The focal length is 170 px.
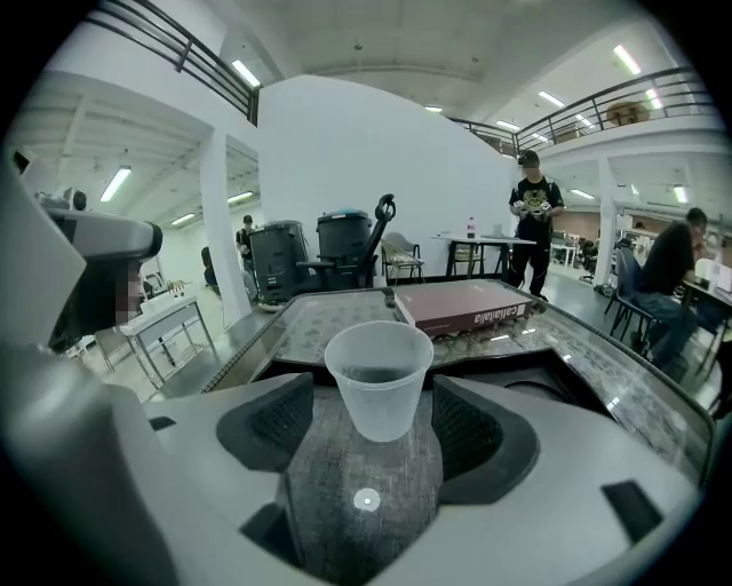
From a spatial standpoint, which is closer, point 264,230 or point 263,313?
point 264,230

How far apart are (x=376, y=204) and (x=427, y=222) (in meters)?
0.76

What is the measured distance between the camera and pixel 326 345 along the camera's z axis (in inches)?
10.65

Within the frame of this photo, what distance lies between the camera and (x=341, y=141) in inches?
75.55

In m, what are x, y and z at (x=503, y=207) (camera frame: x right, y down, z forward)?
(2.238, -1.382, 2.237)

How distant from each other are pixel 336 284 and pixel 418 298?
1058 mm

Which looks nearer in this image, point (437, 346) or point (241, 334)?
point (437, 346)

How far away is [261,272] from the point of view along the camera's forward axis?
1.80 meters

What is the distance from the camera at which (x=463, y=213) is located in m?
2.27

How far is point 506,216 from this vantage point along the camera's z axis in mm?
2282

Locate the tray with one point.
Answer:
(358,521)

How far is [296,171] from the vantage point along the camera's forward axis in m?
2.03

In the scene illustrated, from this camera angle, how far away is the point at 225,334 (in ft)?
5.08

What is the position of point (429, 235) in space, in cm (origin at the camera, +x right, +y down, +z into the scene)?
(90.1, -82.3, 236.0)

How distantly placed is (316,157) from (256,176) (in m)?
2.24

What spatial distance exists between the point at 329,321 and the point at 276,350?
0.12 metres

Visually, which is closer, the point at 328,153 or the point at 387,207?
the point at 387,207

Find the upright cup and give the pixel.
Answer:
(380, 373)

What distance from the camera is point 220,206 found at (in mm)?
1466
